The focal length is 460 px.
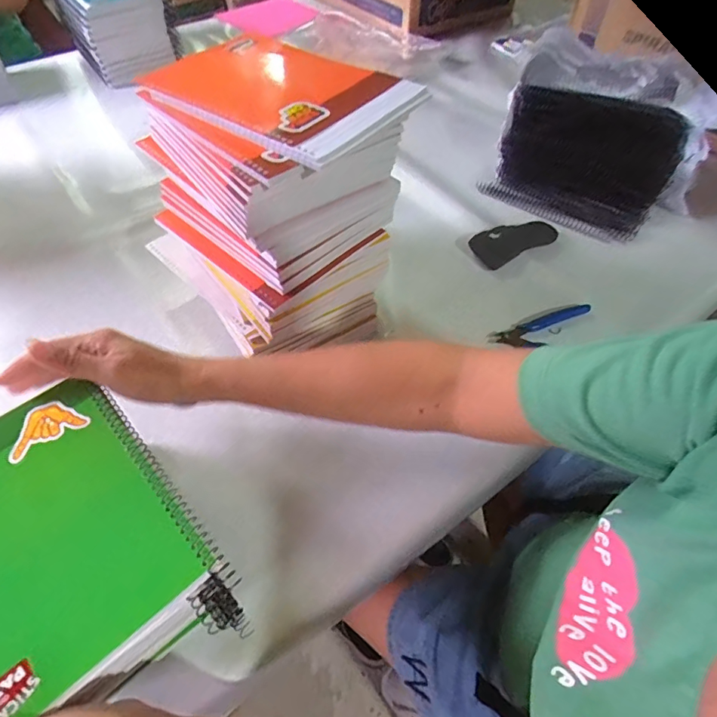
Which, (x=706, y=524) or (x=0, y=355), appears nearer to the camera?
(x=706, y=524)

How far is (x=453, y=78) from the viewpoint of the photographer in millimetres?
964

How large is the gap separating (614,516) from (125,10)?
1.137 metres

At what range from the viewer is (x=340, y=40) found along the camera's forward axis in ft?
3.501

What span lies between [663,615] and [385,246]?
1.195 feet

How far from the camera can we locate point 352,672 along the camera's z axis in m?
1.009

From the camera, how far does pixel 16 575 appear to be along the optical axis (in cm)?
32.1

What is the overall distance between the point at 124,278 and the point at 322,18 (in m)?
0.868

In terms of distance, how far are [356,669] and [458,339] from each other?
834 millimetres

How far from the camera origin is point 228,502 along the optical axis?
422mm

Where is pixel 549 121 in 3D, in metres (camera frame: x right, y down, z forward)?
(0.253, -0.315, 0.611)

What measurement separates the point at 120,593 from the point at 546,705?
0.305m

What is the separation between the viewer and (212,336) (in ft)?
1.789

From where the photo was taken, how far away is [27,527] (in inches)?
13.17

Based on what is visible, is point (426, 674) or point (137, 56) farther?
point (137, 56)

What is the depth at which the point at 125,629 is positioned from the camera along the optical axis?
0.342 meters

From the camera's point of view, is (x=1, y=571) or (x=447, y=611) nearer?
(x=1, y=571)

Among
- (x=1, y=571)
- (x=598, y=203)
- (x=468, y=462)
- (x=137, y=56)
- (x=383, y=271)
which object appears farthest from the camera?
(x=137, y=56)

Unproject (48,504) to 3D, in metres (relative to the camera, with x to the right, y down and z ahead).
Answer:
(-0.233, 0.110, 0.346)

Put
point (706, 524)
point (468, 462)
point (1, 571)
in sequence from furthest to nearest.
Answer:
point (468, 462)
point (1, 571)
point (706, 524)

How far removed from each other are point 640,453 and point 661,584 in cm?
6.6

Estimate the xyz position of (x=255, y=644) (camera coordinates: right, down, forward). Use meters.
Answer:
(-0.081, 0.224, 0.360)

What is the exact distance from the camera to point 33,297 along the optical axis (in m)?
0.574
